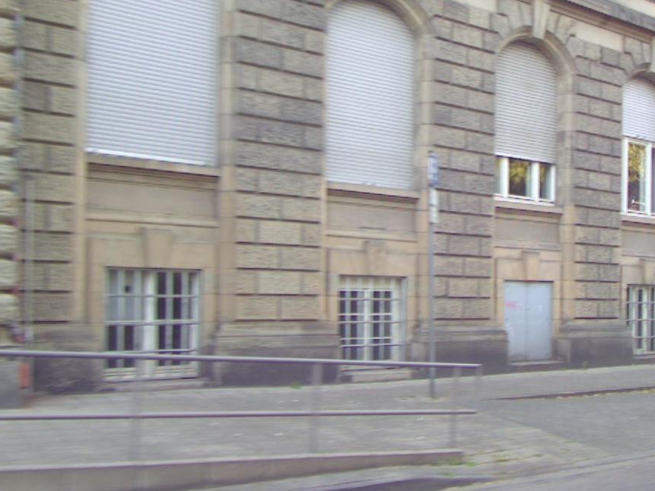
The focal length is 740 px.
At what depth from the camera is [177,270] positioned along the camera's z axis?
1055cm

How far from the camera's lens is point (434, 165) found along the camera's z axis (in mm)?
12313

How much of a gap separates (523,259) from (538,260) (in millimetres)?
443

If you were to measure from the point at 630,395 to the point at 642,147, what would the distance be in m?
7.30

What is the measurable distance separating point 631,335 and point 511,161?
4385 mm

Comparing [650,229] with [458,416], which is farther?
[650,229]

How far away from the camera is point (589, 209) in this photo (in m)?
14.3

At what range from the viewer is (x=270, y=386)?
9.88m

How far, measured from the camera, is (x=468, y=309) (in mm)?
12647

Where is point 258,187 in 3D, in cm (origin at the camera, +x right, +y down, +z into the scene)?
(-96, -78, 1068)

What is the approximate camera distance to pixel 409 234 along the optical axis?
12.3 m

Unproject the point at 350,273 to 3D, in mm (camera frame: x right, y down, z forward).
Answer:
(388, 423, 11810)

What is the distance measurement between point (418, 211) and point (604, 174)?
4669 mm

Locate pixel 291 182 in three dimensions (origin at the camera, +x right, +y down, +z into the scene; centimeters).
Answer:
(-51, -87, 1088)

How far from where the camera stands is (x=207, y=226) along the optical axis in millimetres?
10457

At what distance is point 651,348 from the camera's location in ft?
50.0

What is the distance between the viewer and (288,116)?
11.0 meters

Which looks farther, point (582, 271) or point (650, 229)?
point (650, 229)

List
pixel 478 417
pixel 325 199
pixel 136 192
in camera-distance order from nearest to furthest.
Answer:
pixel 478 417 → pixel 136 192 → pixel 325 199

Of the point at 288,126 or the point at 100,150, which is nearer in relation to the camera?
the point at 100,150

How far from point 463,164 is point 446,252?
1.52m

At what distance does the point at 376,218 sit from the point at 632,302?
6920 millimetres

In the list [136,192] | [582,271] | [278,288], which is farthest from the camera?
[582,271]
